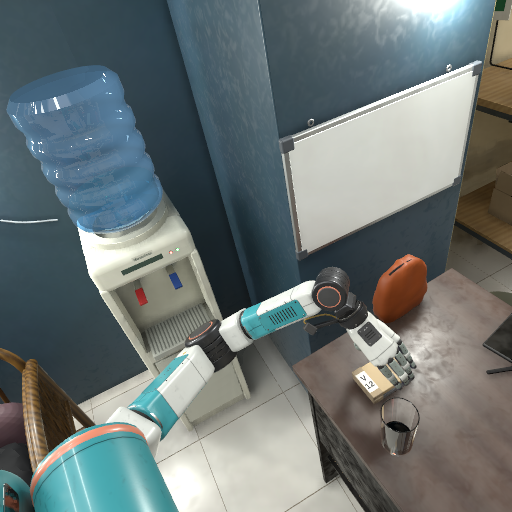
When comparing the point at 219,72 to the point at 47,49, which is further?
the point at 47,49

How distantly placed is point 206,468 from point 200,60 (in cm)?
144.6

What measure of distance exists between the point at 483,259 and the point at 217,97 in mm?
1701

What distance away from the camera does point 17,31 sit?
104.3 cm

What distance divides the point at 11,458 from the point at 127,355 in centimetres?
70.1

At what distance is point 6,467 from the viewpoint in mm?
1138

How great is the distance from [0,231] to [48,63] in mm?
556

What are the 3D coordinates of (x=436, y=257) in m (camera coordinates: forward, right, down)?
(1.380, 0.627, 0.005)

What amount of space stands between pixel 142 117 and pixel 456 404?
3.920 ft

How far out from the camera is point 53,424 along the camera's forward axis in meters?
1.30

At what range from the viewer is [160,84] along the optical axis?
1.27 m

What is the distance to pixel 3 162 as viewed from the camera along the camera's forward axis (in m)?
1.19

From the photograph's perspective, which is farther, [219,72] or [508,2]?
[508,2]

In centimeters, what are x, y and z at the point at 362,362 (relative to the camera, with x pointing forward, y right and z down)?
(94.9, 25.5, 25.5)

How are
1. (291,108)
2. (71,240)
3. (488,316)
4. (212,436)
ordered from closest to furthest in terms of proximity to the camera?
1. (291,108)
2. (488,316)
3. (71,240)
4. (212,436)

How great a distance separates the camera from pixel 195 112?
1.36 meters

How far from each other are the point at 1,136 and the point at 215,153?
642mm

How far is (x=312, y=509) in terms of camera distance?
1.39m

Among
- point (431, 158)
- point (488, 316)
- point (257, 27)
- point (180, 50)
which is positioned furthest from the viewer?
point (180, 50)

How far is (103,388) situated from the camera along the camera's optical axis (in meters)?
1.89

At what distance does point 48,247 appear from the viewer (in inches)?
54.95

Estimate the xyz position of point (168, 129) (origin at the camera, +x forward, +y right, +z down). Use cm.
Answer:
(135.6, -29.9, -43.2)

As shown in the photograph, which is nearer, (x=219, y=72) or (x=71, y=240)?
(x=219, y=72)
